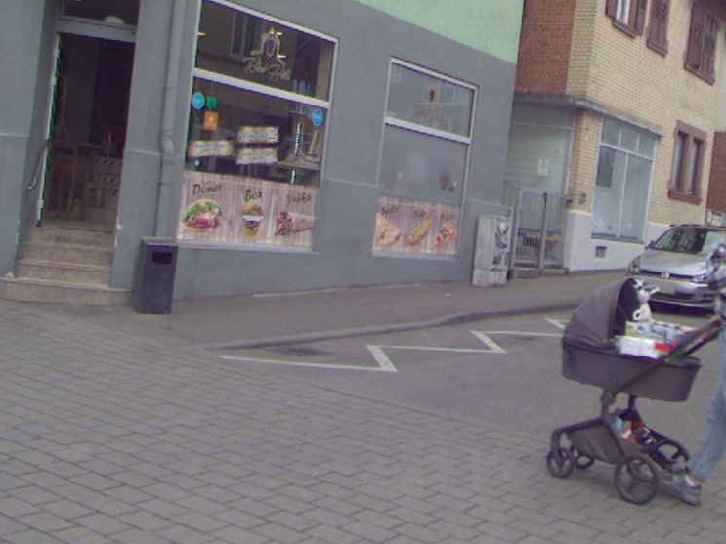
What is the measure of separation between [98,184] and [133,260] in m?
4.53

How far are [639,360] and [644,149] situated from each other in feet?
58.7

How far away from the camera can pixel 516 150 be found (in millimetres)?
19706

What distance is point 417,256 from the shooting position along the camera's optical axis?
48.4ft

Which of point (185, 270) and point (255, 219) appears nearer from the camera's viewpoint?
point (185, 270)

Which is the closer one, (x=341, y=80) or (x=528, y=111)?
(x=341, y=80)

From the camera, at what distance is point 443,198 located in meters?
15.2

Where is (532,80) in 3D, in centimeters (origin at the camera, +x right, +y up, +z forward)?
(352, 382, 1960)

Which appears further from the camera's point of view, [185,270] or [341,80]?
[341,80]

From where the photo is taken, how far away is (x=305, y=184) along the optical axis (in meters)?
13.9

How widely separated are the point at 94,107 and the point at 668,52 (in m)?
13.1

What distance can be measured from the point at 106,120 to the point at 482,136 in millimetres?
6222

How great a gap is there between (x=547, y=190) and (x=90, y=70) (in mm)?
9191

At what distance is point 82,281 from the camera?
1057 centimetres

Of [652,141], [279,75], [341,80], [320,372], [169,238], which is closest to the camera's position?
[320,372]

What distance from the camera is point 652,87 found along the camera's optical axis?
2139cm

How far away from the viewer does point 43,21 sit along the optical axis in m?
10.4

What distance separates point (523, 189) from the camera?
17.3 metres

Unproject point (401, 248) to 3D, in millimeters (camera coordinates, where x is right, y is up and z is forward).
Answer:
(607, 349, 14481)

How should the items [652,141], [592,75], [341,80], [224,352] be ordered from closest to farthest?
[224,352] → [341,80] → [592,75] → [652,141]

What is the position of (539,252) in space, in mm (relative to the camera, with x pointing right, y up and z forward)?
(3585, 383, 19103)

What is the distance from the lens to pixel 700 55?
76.0 feet

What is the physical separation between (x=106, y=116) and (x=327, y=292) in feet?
19.1
